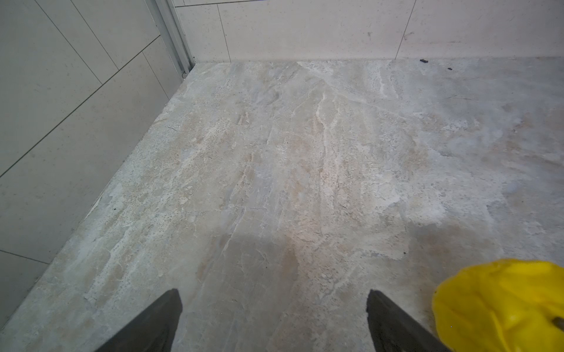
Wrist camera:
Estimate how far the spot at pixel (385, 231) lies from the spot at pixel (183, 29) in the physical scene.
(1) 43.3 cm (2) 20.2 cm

1

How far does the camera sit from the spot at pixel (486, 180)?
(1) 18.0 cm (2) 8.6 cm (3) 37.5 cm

1

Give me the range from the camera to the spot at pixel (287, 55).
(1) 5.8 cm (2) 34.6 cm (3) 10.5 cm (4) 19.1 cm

2

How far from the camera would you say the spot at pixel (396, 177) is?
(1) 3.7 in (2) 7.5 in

2

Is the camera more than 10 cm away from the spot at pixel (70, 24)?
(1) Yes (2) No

1

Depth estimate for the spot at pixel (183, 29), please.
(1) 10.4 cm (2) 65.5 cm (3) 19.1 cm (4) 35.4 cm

4

